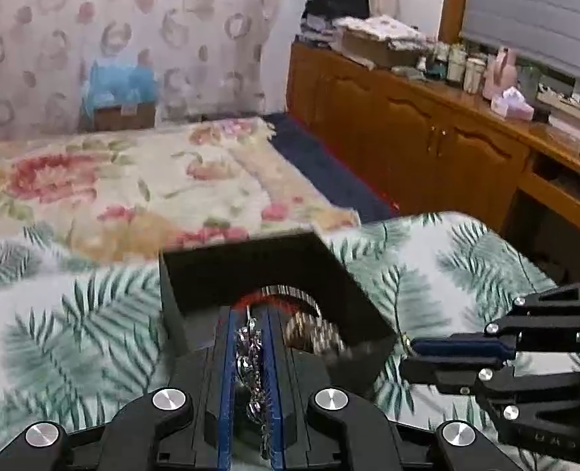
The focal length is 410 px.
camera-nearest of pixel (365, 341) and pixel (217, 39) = Pixel (365, 341)
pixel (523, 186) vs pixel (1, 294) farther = Pixel (523, 186)
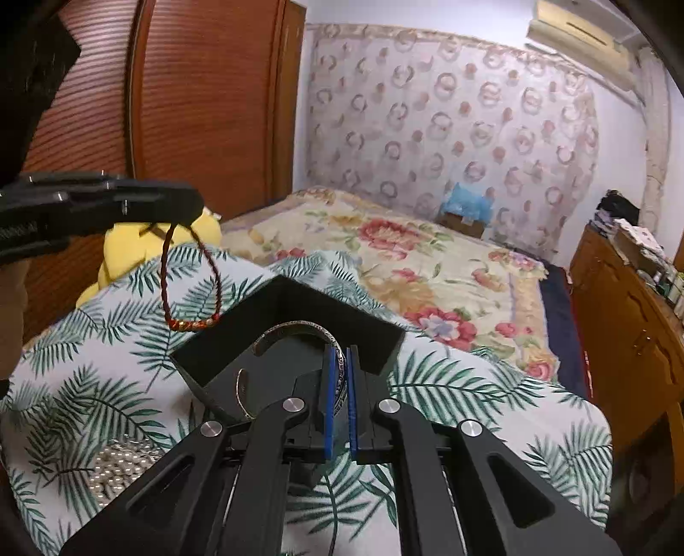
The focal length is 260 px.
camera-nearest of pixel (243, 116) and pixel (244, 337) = Pixel (244, 337)
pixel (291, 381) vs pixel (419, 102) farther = Pixel (419, 102)
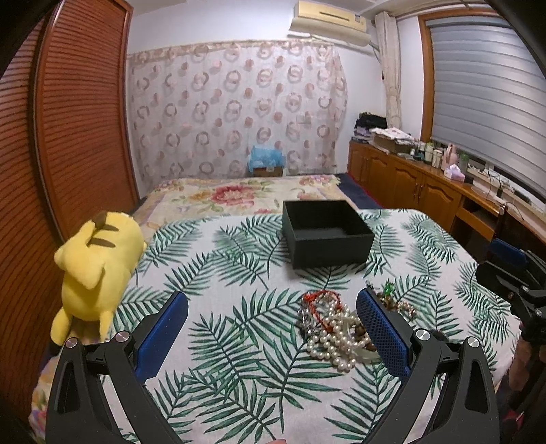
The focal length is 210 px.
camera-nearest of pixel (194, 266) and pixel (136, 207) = Pixel (194, 266)
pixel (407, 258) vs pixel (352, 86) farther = Pixel (352, 86)
